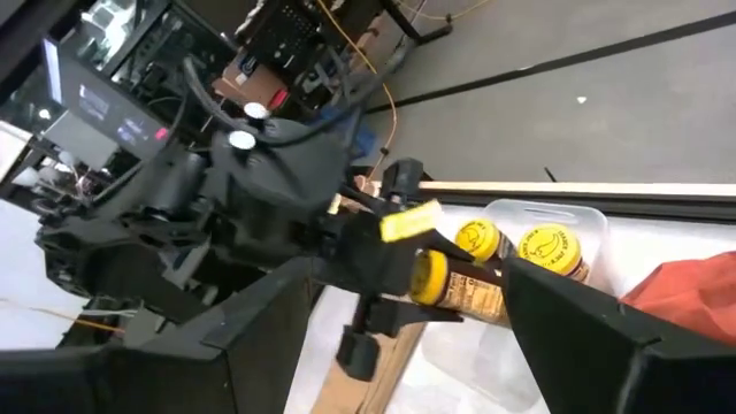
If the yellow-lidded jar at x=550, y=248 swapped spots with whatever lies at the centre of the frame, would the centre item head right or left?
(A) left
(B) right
(B) right

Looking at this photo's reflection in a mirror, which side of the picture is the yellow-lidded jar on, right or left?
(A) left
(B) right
(A) left

